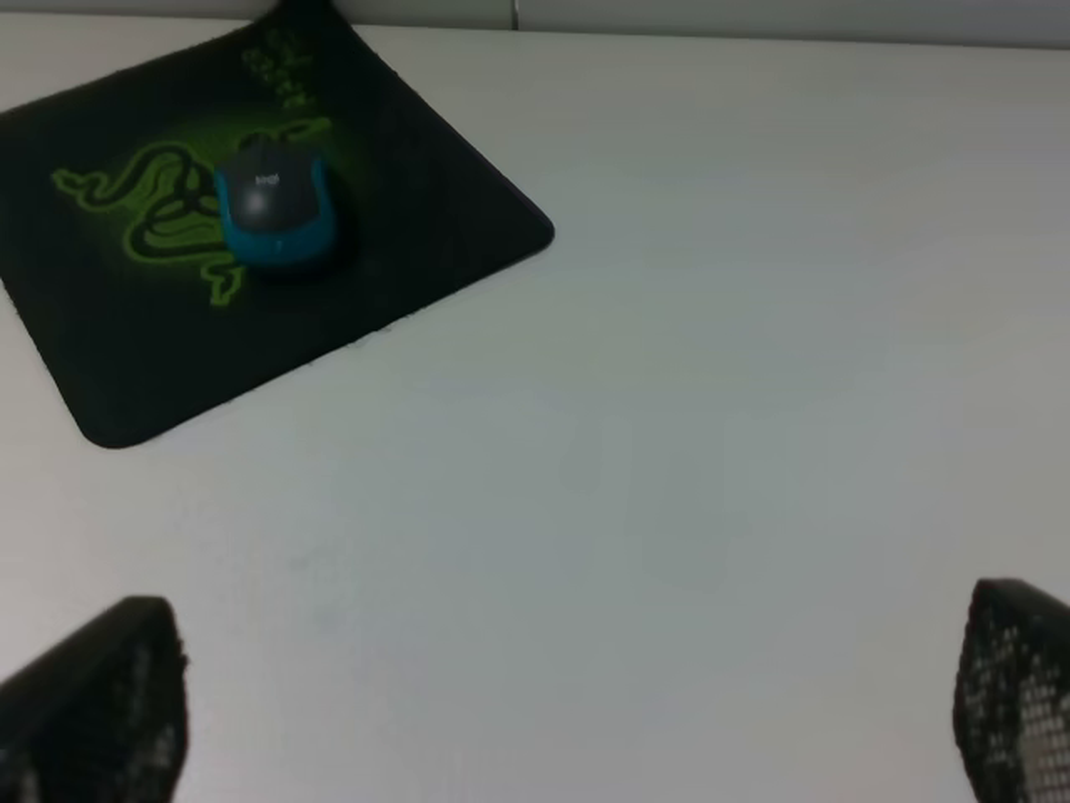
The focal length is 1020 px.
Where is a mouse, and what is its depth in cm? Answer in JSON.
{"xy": [276, 209], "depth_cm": 49.6}
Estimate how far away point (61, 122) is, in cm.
59.9
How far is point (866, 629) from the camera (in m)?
0.391
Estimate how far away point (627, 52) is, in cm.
63.8
